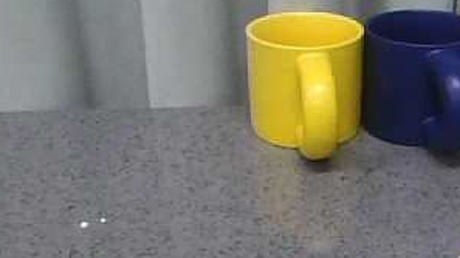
(1) In pixel coordinates, is x of the yellow mug at pixel (305, 54) minus x of the blue mug at pixel (418, 53) positive or negative?
Solution: negative
(2) When the yellow mug at pixel (305, 54) is spotted after the blue mug at pixel (418, 53) during a straight side-to-side glance across the photo, toward which side, left or right, is the glance moving?
Solution: left
